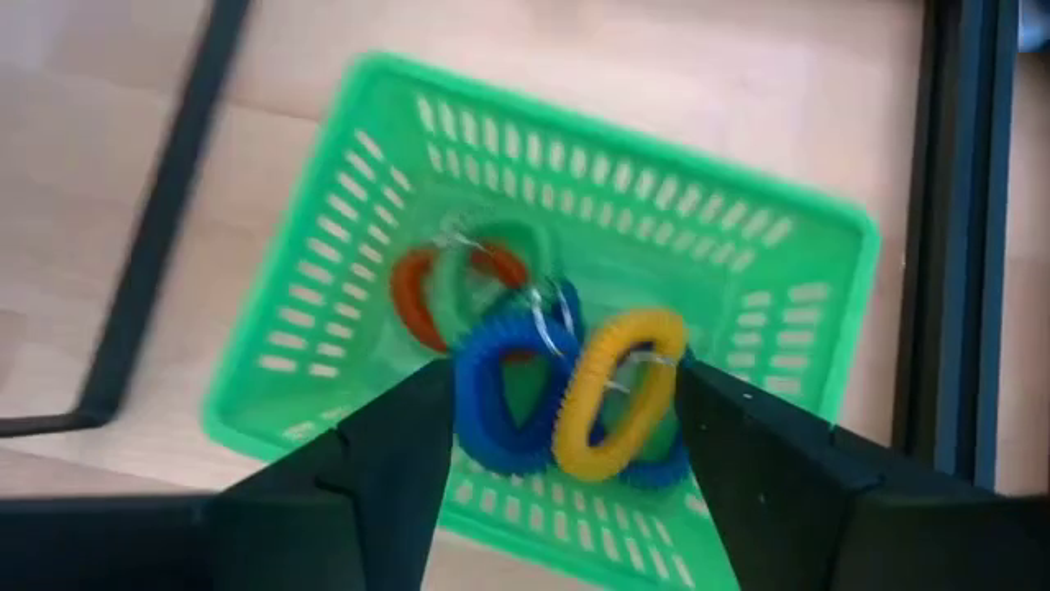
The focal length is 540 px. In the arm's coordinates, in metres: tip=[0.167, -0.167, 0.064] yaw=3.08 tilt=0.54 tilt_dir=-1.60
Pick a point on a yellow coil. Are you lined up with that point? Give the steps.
Yellow coil: pixel (650, 325)
Spot straight below the gripper: (561, 386)
Gap right in the picture ≈ 0.028 m
Gap up in the picture ≈ 0.018 m
Picture right, in the arm's axes = (cos(yaw), sin(yaw)) = (cos(3.08), sin(3.08)) = (-0.998, 0.062)
Picture up, in the arm's axes = (-sin(yaw), cos(yaw)) = (-0.062, -0.998)
Move = gap right × picture right + gap up × picture up = 0.028 × (-0.998, 0.062) + 0.018 × (-0.062, -0.998) = (-0.029, -0.016) m
New position = tip + move = (0.167, -0.167) + (-0.029, -0.016) = (0.138, -0.183) m
Length of the move = √((-0.029)² + (-0.016)²) = 0.033 m
Lined up (within 0.02 m)? 0.033 ≥ 0.02, so no
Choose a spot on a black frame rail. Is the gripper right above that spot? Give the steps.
Black frame rail: pixel (945, 412)
Spot straight below the gripper: (561, 386)
Gap right in the picture ≈ 0.127 m
Gap up in the picture ≈ -0.009 m
Picture right, in the arm's axes = (cos(yaw), sin(yaw)) = (cos(3.08), sin(3.08)) = (-0.998, 0.062)
Picture up, in the arm's axes = (-sin(yaw), cos(yaw)) = (-0.062, -0.998)
Move = gap right × picture right + gap up × picture up = 0.127 × (-0.998, 0.062) + (-0.009) × (-0.062, -0.998) = (-0.126, 0.017) m
New position = tip + move = (0.167, -0.167) + (-0.126, 0.017) = (0.041, -0.150) m
Length of the move = √((-0.126)² + 0.017²) = 0.127 m
Lined up (within 0.02 m)? 0.127 ≥ 0.02, so no
